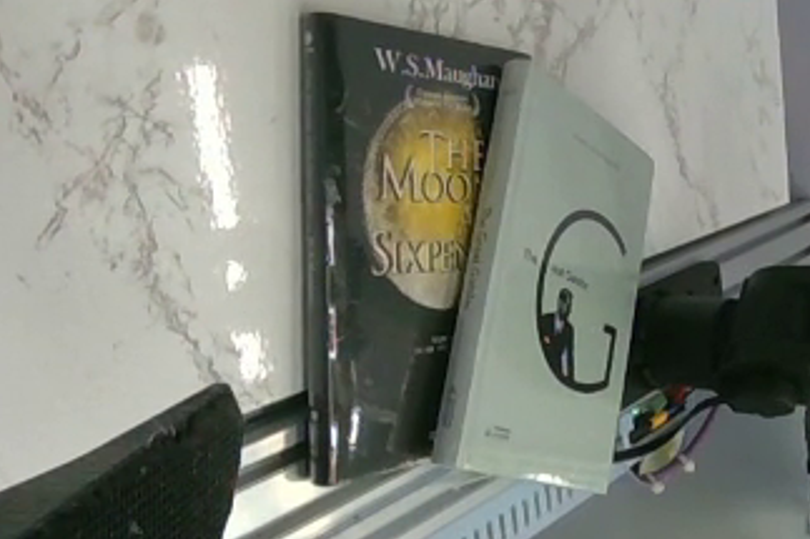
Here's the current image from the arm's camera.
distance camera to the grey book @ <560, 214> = 54.9 centimeters
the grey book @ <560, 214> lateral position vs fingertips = 2.1 centimeters to the right
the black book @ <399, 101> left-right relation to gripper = left
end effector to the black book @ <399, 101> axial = 28.5 centimeters
